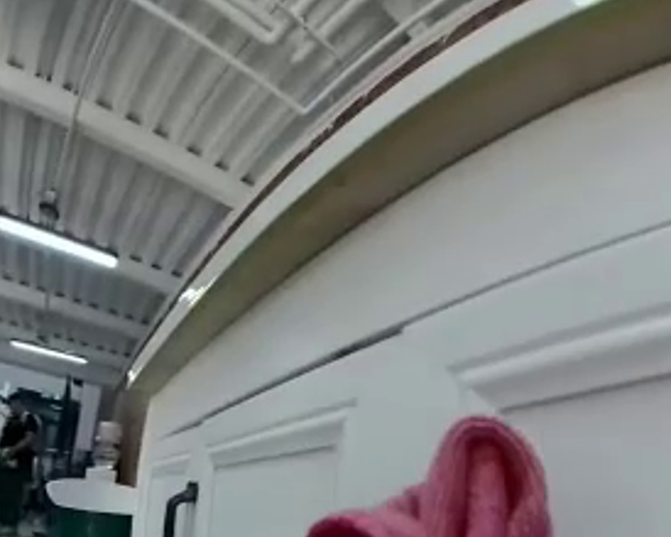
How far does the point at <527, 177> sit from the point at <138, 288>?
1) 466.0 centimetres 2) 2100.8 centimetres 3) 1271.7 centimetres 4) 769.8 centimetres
1

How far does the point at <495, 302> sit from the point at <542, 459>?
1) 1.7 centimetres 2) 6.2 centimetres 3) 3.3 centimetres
2

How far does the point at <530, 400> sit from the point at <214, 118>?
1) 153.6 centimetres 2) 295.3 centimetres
2

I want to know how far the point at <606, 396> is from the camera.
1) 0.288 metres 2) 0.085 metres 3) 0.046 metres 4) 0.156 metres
2

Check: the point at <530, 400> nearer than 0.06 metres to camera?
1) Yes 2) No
2

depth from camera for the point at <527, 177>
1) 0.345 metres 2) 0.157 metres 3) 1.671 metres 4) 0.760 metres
2

